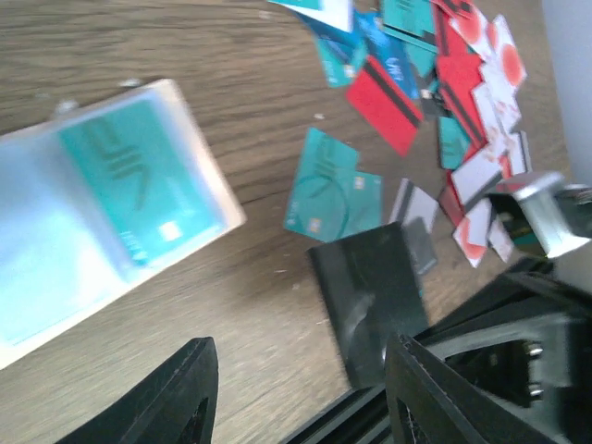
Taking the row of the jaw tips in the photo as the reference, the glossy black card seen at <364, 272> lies above it.
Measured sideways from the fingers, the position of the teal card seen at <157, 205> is 9 centimeters left.
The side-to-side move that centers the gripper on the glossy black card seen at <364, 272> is 3 centimeters right.
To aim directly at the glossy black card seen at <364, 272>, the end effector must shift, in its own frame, down.
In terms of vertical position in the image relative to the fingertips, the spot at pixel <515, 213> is further up.
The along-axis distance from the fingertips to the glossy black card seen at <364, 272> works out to 9 centimeters.
